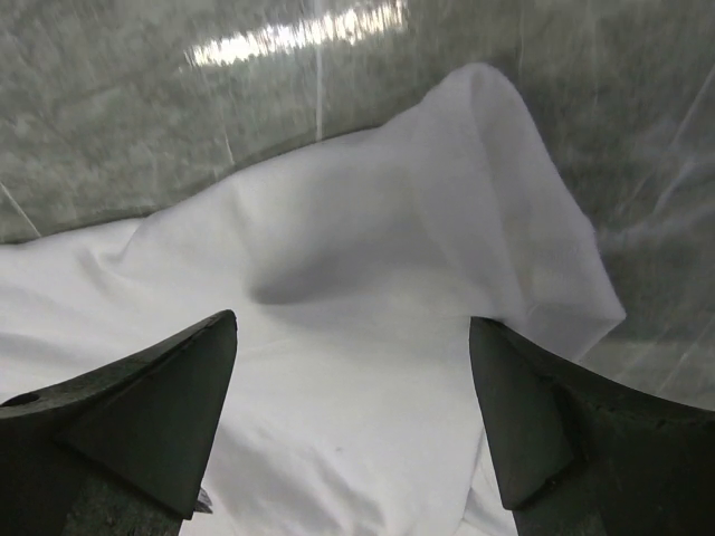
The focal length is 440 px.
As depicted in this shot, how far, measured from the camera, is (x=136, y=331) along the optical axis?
0.660 feet

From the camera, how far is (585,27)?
9.9 cm

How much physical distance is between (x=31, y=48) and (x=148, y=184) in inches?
2.17

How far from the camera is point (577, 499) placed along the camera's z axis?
0.072 m

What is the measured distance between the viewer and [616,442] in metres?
0.060

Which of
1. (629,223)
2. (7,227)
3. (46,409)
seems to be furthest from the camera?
(7,227)

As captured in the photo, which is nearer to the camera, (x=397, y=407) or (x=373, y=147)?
(x=373, y=147)

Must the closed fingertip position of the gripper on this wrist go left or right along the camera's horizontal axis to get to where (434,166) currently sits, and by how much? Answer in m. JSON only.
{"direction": "right", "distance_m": 0.024}

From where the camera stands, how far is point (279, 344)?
0.182 meters

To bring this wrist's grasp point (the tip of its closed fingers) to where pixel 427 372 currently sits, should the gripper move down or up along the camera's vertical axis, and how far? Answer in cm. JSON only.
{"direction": "down", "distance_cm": 2.2}

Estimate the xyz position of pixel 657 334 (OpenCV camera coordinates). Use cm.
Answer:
(9.0, 2.1, 13.4)

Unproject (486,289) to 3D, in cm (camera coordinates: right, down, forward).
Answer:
(3.7, 0.7, 13.7)

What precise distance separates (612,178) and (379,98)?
66mm

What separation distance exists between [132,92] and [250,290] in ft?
0.258

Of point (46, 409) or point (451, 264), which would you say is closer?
point (46, 409)

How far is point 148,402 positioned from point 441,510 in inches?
6.59

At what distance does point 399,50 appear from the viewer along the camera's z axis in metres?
0.113

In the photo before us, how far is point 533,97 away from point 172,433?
0.119m

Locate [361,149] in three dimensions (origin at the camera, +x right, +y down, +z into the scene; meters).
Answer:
(-0.001, -0.034, 0.127)

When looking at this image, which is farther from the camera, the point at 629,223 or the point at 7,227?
the point at 7,227

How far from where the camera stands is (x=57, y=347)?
22.8cm

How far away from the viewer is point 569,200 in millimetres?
115

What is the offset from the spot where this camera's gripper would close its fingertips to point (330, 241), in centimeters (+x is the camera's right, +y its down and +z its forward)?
(-0.7, -2.6, -0.4)

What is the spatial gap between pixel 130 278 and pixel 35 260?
5.4 centimetres

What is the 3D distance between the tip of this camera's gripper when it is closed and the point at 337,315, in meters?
0.016

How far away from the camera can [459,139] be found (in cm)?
11.5

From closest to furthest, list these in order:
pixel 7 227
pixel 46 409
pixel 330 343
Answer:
pixel 46 409 < pixel 330 343 < pixel 7 227
